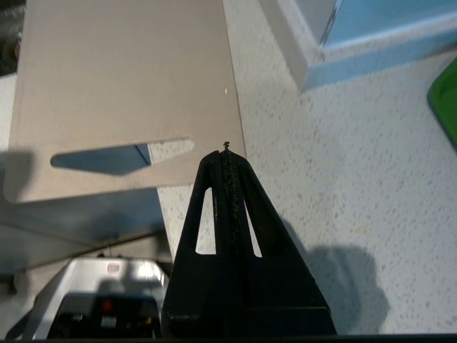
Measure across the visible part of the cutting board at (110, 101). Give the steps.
Real span: about 25.1 cm
Edge pixels: (14, 101), (237, 101)
Span in the image = 237 - 14 = 223 px
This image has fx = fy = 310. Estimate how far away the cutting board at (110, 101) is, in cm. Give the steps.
Depth = focal length * real span / span in the image = 310 * 25.1 / 223 = 34.9 cm
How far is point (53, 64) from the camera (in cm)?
36.2
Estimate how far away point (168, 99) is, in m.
0.329
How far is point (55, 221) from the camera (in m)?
0.656
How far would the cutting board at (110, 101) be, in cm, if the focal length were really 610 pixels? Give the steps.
Depth = focal length * real span / span in the image = 610 * 25.1 / 223 = 68.7 cm
